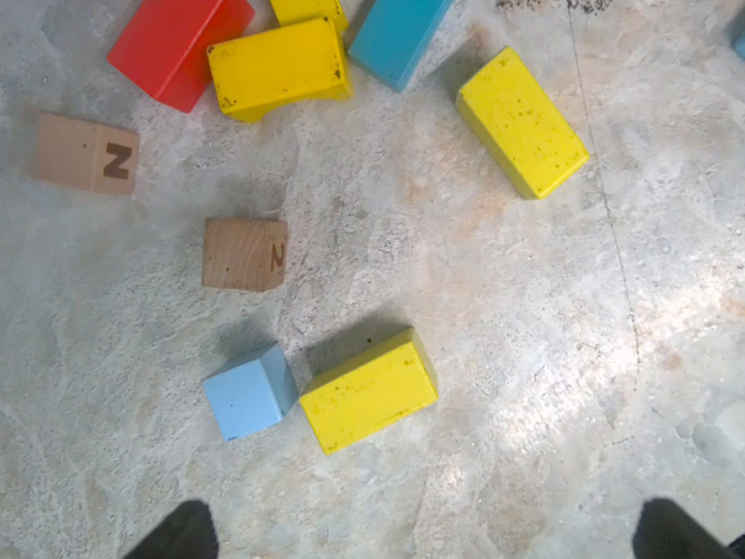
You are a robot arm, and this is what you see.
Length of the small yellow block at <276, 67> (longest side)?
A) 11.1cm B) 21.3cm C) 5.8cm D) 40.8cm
C
